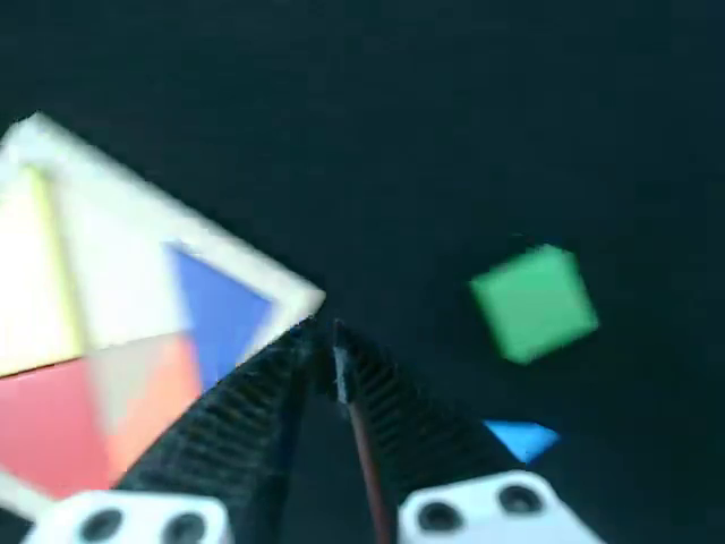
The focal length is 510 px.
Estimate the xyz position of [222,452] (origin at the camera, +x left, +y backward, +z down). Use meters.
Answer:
(0.023, -0.088, 0.032)

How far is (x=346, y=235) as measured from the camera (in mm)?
200

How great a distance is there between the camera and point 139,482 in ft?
0.27

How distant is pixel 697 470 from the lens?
0.730 ft

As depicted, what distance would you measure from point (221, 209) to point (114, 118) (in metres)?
0.05

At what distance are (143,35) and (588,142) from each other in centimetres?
17.5

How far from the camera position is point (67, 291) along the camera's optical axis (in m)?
0.19

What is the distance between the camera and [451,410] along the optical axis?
9.9 centimetres

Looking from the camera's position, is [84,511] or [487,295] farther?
[487,295]

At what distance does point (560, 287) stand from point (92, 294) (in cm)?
17.5

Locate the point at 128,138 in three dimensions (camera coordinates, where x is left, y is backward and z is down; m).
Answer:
(0.083, -0.189, -0.046)

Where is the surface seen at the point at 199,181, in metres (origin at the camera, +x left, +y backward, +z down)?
(0.058, -0.192, -0.031)

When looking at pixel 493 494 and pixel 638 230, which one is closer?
pixel 493 494

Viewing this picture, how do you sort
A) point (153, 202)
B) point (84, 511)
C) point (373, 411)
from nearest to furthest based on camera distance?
point (84, 511) < point (373, 411) < point (153, 202)

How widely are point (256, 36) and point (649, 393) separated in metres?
0.21

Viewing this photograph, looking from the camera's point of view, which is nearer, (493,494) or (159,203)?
(493,494)

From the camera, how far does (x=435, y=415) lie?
0.321 ft

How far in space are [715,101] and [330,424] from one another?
206mm

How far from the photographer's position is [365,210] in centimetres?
20.0

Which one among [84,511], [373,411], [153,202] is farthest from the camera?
[153,202]

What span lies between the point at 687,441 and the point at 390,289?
0.477 feet

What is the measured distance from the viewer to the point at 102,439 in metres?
0.19

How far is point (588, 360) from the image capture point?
213mm
